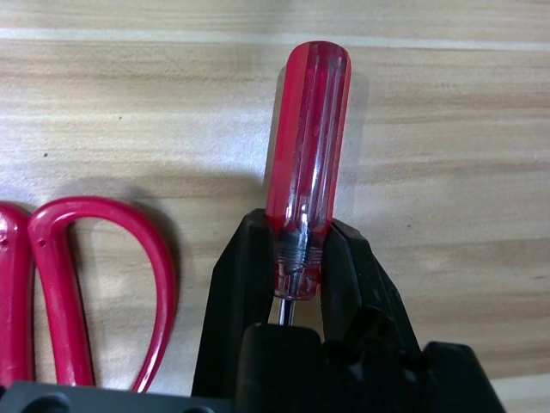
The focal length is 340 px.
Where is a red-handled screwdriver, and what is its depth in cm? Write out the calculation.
Location: (308, 155)
Edge pixels: (284, 299), (319, 42)
Size in the image = √((319 − 284)² + (299 − 42)²) = 259 px
Actual size ≈ 7.8 cm
Distance = focal length × actual size ÷ size in the image = 340 × 7.8 ÷ 259 = 10.2 cm
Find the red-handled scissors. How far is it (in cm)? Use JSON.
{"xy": [64, 297], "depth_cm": 11.1}
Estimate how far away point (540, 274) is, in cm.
11.8
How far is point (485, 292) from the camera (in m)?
0.117
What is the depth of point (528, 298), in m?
0.118
